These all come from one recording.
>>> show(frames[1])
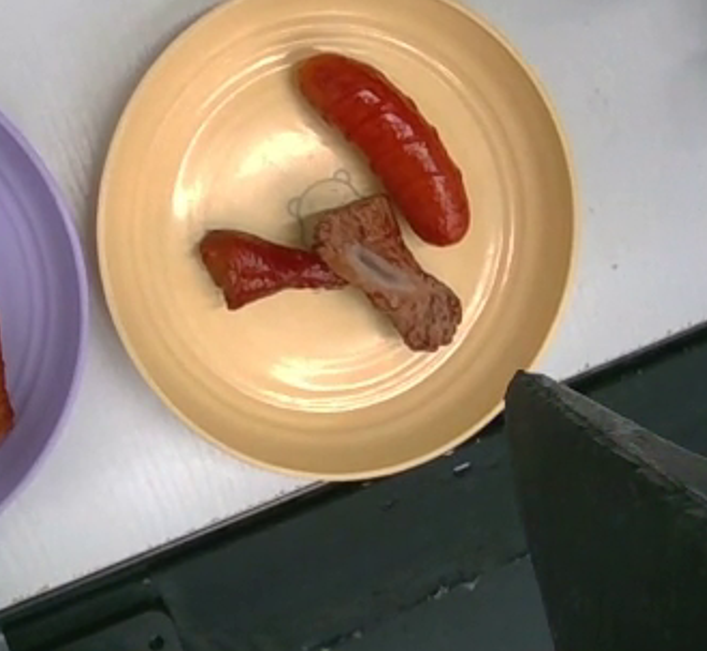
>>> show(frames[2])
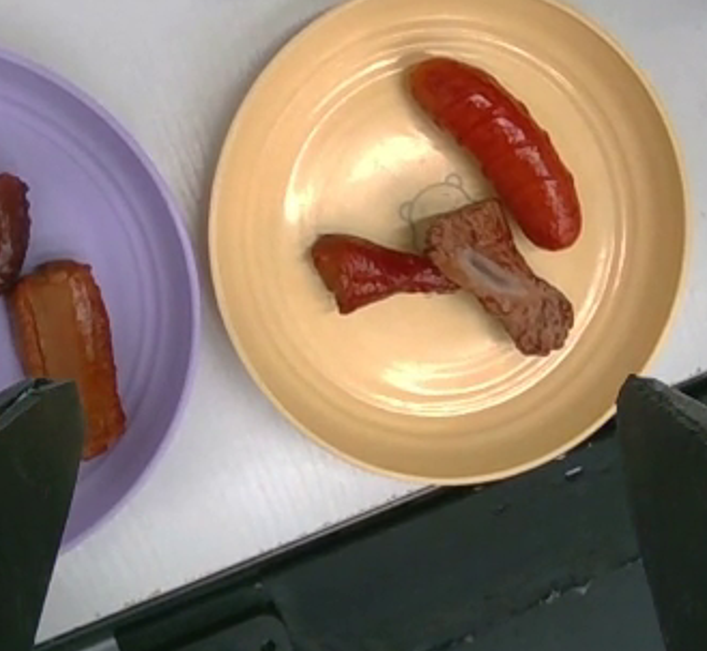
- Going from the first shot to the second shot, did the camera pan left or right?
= left
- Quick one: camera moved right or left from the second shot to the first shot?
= right
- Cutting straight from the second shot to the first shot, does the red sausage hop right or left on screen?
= left
